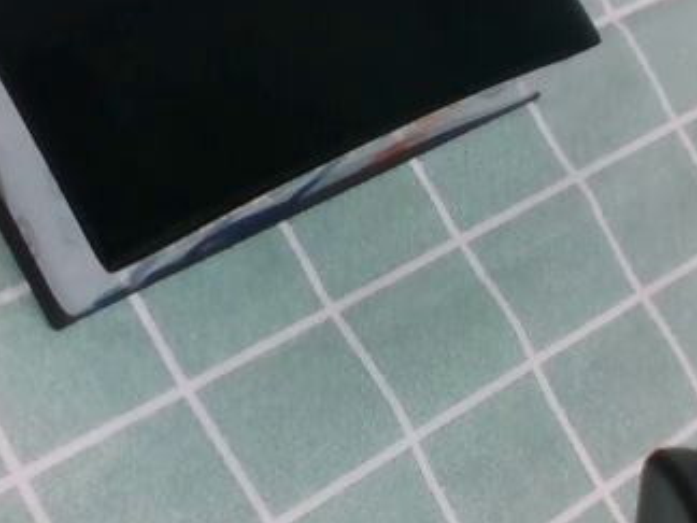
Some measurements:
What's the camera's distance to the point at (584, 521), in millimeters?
Its depth is about 347 millimeters.
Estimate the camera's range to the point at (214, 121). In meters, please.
That's 0.297 meters.
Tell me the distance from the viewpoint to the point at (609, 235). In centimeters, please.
38.2 centimeters from the camera.
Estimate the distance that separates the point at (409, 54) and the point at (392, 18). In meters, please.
Somewhere around 0.010 meters.
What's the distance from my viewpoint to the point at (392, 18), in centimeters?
Approximately 32.9 centimeters.
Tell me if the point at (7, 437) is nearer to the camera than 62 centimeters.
yes
